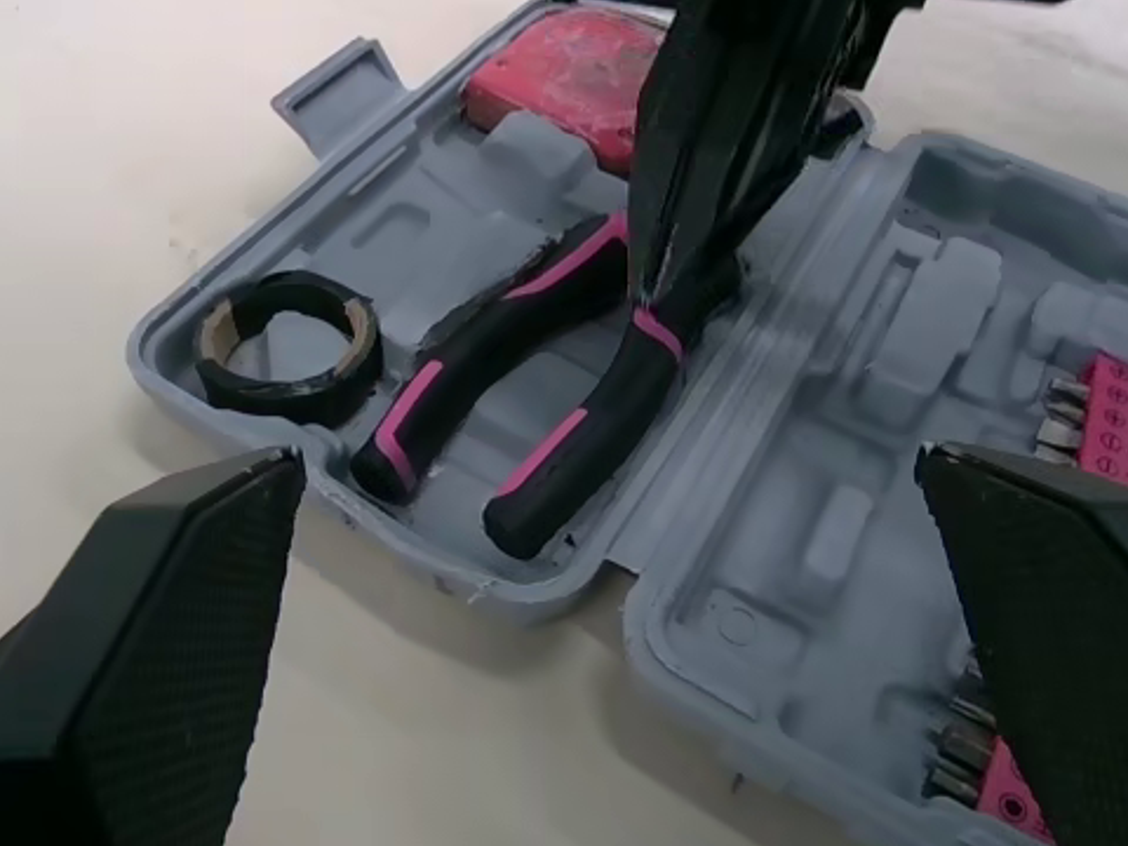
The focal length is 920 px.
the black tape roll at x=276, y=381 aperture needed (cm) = 4
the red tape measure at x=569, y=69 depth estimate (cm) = 29
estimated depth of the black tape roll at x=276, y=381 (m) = 0.20
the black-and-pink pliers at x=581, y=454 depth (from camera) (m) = 0.19
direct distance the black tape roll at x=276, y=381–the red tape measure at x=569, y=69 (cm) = 15
